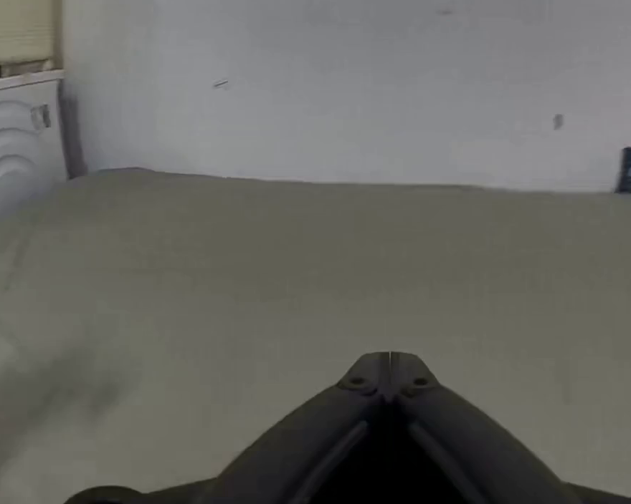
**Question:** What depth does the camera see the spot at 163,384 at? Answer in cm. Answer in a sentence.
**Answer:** Looking through the camera, the spot at 163,384 is about 42.4 cm away.

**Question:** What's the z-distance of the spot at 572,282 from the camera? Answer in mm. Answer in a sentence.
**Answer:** The depth of the spot at 572,282 is 559 mm.

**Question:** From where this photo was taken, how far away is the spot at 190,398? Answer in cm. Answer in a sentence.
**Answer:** From where the picture was taken, the spot at 190,398 is about 40.9 cm away.

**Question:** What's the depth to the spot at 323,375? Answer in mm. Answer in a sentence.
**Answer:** Relative to the camera, the spot at 323,375 sits at a depth of 439 mm.

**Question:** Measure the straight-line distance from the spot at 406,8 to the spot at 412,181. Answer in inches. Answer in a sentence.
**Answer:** A string stretched from the spot at 406,8 to the spot at 412,181 would measure 18.9 in.

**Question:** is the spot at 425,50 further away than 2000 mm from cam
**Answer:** No

